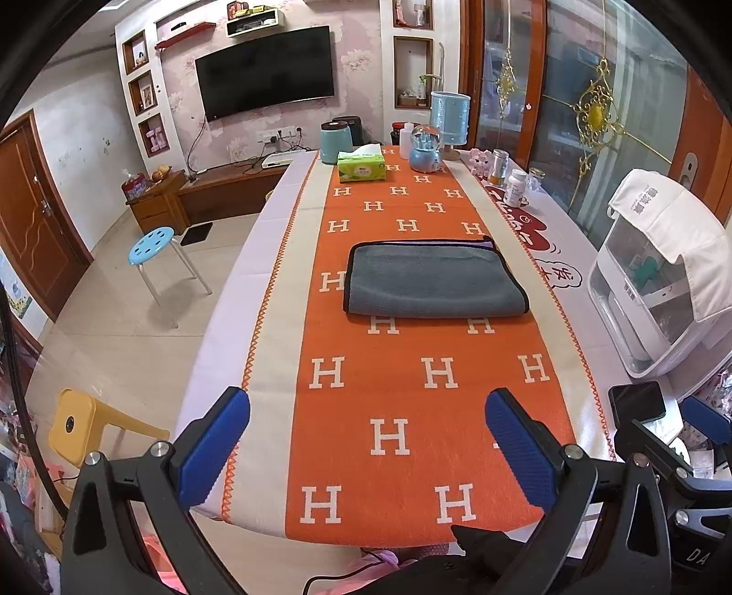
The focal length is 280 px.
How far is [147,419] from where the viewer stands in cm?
103.0

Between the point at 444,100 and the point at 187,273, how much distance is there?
185.7 cm

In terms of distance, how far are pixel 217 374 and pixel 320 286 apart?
0.735 ft

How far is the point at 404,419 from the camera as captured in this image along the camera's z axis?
32.2 centimetres

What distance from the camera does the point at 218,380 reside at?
36.2 cm

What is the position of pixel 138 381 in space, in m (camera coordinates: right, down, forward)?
(-1.261, 0.398, 1.161)

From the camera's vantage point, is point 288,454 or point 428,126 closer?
point 288,454

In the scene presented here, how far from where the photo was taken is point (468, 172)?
80.1 centimetres

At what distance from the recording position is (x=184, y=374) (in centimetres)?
120.6

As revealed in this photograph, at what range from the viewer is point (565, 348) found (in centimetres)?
36.9

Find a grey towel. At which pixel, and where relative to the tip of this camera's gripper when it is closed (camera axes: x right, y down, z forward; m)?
[435,282], offset (0.118, -0.081, 0.325)

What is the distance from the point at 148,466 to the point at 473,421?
34.0 centimetres

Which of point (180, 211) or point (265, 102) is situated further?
point (180, 211)

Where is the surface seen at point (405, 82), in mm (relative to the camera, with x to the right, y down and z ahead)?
(311, -1744, 1616)

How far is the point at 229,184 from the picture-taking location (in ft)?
6.16

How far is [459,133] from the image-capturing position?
784mm

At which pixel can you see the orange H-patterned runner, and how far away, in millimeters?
[393,389], 349 millimeters

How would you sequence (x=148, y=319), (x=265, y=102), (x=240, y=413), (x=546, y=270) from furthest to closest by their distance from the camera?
(x=265, y=102) > (x=148, y=319) > (x=546, y=270) > (x=240, y=413)

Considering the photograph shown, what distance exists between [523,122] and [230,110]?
211.8 centimetres
